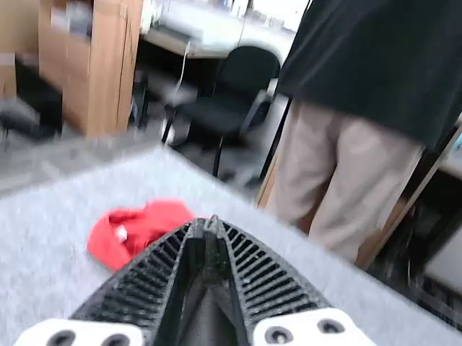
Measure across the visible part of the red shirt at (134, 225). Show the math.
True size: about 18.1 cm
Edges: (92, 255), (174, 199)
Apparent size = sqrt((174 - 92)^2 + (255 - 199)^2) = 99 px
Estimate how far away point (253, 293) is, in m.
0.088
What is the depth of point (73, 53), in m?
1.913
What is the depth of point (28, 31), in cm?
217.8
